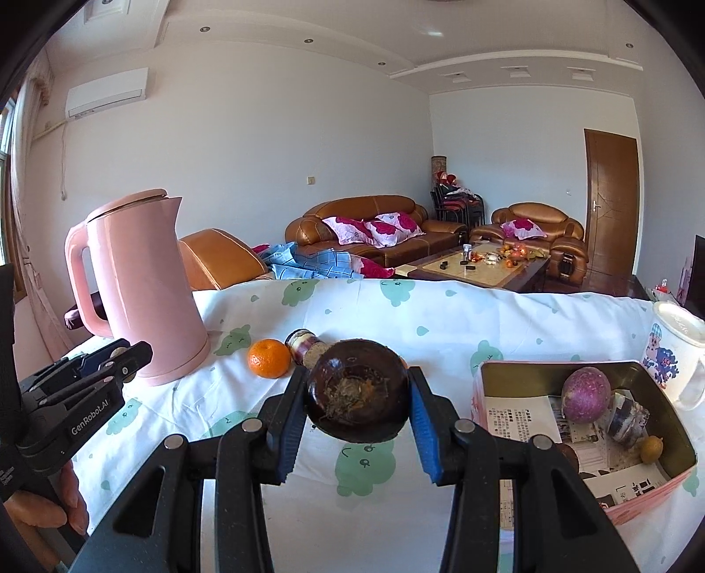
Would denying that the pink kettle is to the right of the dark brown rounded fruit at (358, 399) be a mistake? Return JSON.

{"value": "no"}

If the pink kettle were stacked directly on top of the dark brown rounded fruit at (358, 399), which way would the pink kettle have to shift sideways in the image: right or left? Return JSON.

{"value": "right"}

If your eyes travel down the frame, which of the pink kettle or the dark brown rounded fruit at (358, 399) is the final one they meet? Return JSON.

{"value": "the dark brown rounded fruit"}

